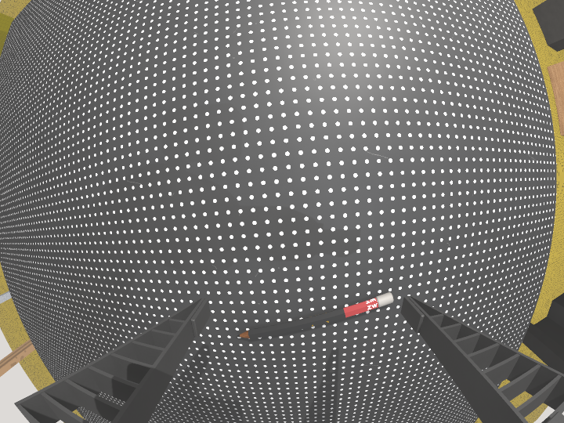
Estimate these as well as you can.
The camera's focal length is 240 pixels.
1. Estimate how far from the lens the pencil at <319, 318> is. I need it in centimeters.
19.0 centimeters
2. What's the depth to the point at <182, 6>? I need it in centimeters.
15.9 centimeters
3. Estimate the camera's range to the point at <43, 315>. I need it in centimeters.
24.1 centimeters
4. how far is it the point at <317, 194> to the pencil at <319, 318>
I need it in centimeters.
10.7 centimeters
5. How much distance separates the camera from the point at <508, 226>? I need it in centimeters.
17.4 centimeters
